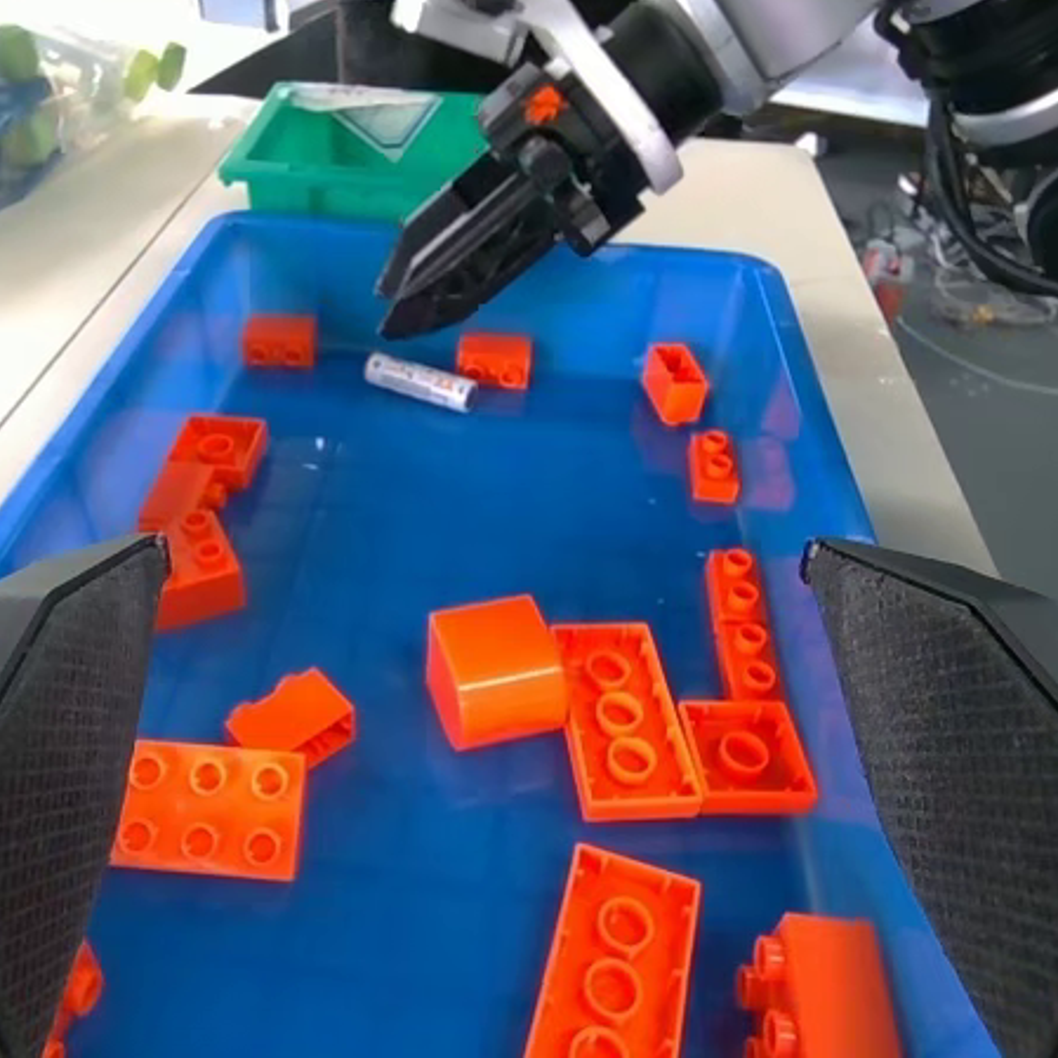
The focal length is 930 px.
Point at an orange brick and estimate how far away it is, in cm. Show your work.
Pixel: (210, 809)
Edges: (203, 872), (215, 745)
Apparent span = sqrt((215 - 203)**2 + (872 - 745)**2) = 128 px
Physical span ~ 2.9 cm
Distance = focal length * physical span / apparent span = 930 * 2.9 / 128 = 21.1 cm
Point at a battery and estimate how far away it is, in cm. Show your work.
Pixel: (415, 380)
Edges: (367, 366), (473, 398)
Apparent span = sqrt((473 - 367)**2 + (398 - 366)**2) = 111 px
Physical span ~ 4.5 cm
Distance = focal length * physical span / apparent span = 930 * 4.5 / 111 = 37.7 cm
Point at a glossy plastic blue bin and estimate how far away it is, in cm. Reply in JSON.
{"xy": [389, 510], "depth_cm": 32.5}
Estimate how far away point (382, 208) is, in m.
0.38
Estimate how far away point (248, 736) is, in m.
0.24
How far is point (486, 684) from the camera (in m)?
0.24
